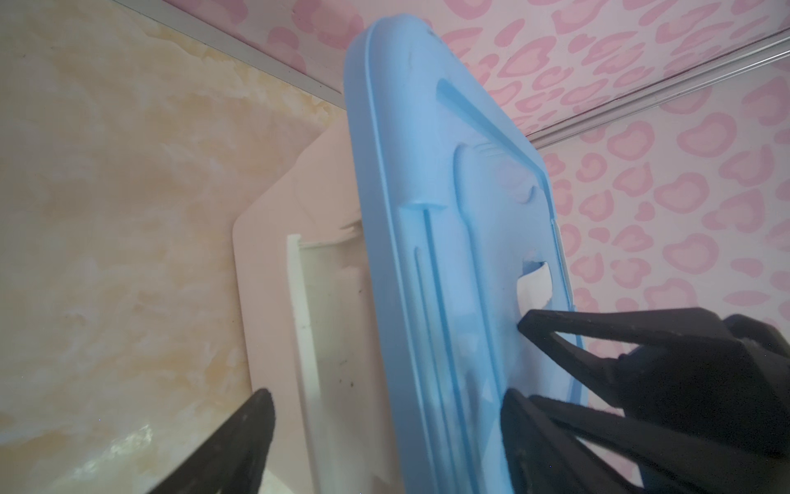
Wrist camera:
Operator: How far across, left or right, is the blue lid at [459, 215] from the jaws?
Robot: Right by 3 centimetres.
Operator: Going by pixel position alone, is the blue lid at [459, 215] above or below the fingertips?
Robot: Above.
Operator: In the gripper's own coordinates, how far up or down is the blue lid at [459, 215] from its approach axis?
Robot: Up by 5 centimetres.
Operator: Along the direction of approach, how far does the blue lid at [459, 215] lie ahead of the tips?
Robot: 4 centimetres.
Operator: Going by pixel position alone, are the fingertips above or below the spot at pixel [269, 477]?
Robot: Above.
